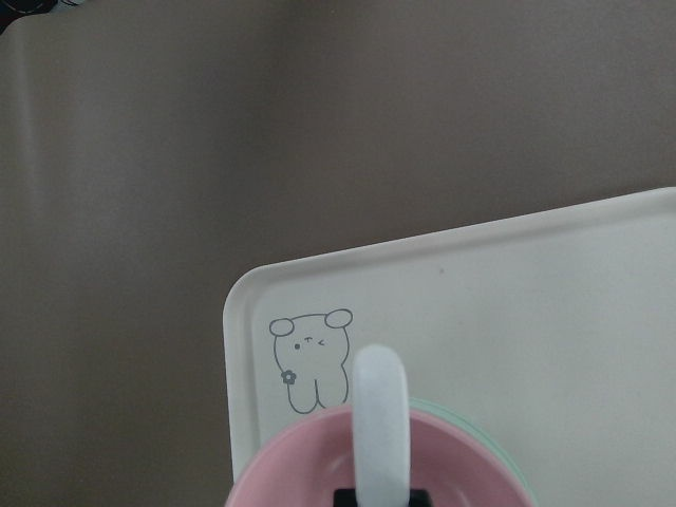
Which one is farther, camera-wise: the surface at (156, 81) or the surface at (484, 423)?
The surface at (156, 81)
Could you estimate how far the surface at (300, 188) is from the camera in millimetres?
About 347 millimetres
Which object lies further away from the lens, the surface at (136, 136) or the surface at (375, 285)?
The surface at (136, 136)
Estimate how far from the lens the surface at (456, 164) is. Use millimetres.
About 313 millimetres
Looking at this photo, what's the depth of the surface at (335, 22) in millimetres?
About 362 millimetres
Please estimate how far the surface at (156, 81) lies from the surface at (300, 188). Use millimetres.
About 171 millimetres
